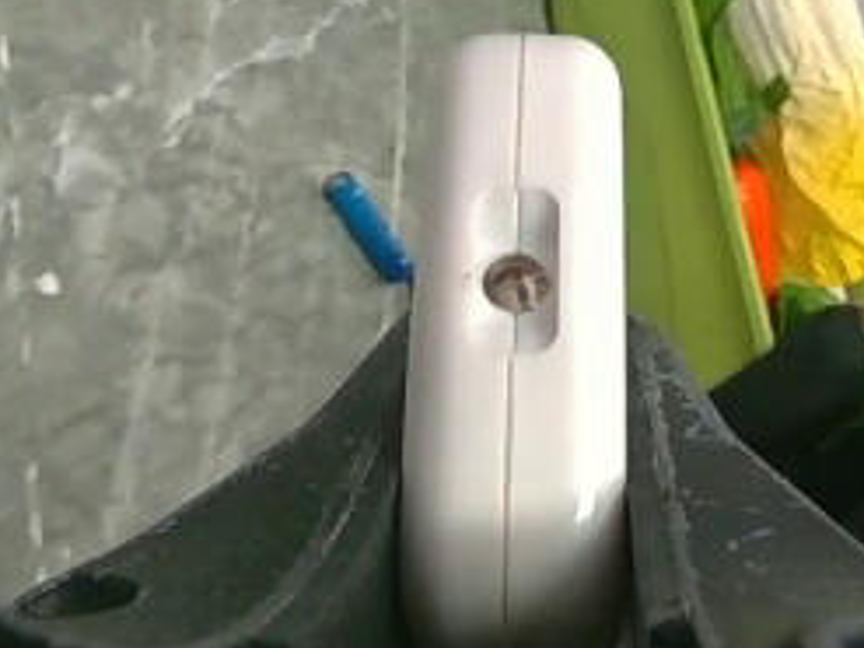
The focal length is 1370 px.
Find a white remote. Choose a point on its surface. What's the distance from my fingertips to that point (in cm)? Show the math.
Where the fingertips would meet: pixel (542, 347), depth ≈ 14.9 cm
White remote: pixel (512, 471), depth ≈ 9.6 cm
Ahead = object depth - fingertip depth = 9.6 - 14.9 = -5.3 cm
Right of the fingertips ≈ 0.0 cm
Down from the fingertips ≈ 0.2 cm
Straight-line distance = sqrt(ahead^2 + right^2 + down^2) = sqrt((-5.3)^2 + 0.0^2 + 0.2^2) = 5.3 cm
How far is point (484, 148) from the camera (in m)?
0.111
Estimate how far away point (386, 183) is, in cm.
48.8
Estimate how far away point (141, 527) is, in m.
0.325
